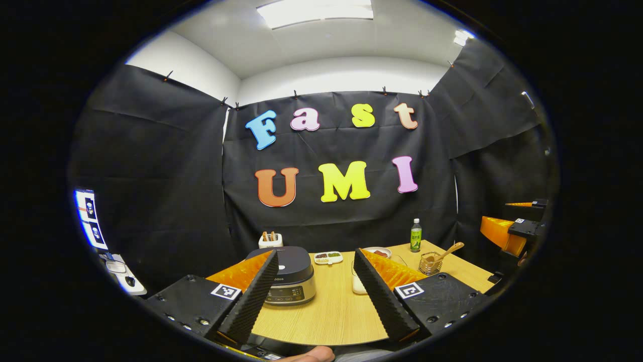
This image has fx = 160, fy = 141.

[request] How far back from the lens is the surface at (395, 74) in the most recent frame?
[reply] 120.8 cm
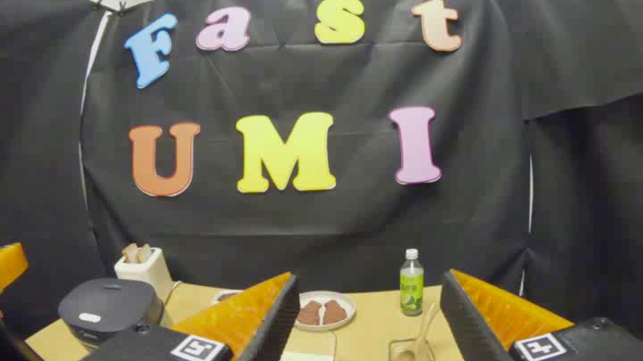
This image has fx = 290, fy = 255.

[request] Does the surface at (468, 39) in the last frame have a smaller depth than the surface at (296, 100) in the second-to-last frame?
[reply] yes
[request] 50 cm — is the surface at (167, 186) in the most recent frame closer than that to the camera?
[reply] no
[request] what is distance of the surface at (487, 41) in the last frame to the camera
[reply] 93.0 cm
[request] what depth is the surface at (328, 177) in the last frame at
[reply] 103.9 cm
